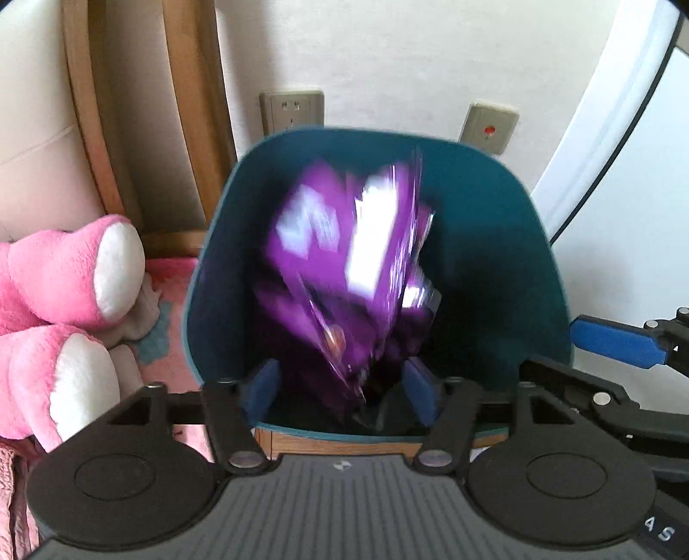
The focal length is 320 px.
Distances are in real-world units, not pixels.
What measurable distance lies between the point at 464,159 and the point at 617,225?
0.345m

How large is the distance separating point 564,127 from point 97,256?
2.188 ft

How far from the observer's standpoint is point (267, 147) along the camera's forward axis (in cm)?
21.9

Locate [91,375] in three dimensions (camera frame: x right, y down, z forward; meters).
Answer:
(-0.233, 0.081, 0.220)

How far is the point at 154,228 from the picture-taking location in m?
0.463

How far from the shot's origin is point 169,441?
6.0 cm

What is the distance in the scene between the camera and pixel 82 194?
29.5cm

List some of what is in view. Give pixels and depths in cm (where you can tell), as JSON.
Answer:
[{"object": "pink plush toy", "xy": [72, 275], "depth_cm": 26.3}, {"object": "purple snack bag", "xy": [344, 267]}, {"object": "teal bin", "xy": [495, 206], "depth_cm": 23.2}, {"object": "socket", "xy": [293, 112], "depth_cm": 36.4}]

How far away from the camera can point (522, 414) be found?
7.2 cm

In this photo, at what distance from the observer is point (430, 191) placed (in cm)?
26.4

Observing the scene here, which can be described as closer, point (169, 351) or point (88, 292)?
point (88, 292)

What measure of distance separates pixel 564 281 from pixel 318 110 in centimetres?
50.7

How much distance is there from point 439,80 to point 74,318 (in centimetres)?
51.6

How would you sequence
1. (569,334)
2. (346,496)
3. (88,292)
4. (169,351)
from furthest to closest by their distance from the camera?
1. (169,351)
2. (88,292)
3. (569,334)
4. (346,496)

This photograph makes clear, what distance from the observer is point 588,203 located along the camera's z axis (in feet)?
1.365

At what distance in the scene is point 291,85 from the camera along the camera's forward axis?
334mm

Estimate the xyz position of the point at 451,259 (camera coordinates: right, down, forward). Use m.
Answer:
(0.100, -0.027, 0.293)

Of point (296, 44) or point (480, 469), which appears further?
point (296, 44)
